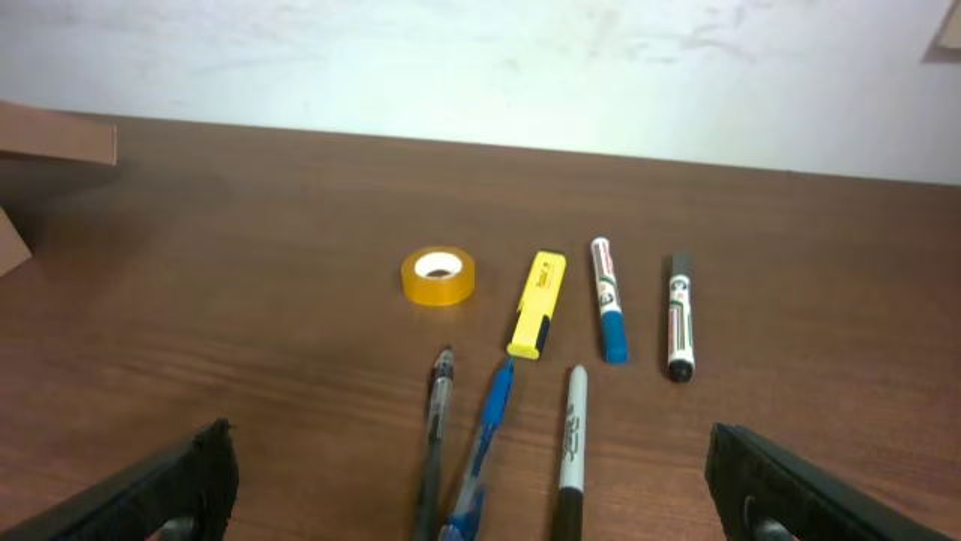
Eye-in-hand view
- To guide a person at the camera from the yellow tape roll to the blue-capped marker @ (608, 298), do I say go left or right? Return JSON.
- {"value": "right"}
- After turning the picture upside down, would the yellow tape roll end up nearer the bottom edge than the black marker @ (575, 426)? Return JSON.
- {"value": "yes"}
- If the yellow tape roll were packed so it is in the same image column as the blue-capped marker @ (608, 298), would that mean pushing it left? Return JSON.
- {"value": "no"}
